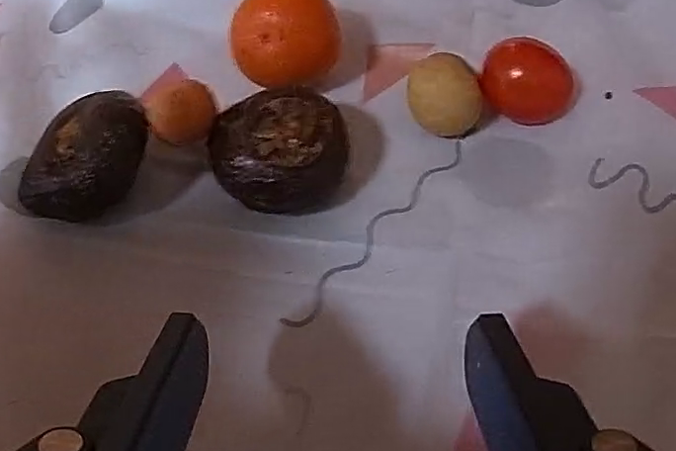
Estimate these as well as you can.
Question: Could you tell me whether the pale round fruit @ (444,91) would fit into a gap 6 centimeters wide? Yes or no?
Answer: Yes.

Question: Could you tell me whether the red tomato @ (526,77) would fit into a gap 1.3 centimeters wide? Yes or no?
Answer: No.

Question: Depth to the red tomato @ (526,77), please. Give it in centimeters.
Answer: 18.2 centimeters.

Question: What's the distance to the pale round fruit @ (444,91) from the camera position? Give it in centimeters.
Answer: 18.2 centimeters.

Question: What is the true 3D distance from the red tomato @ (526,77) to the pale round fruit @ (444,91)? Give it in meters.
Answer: 0.027 meters.

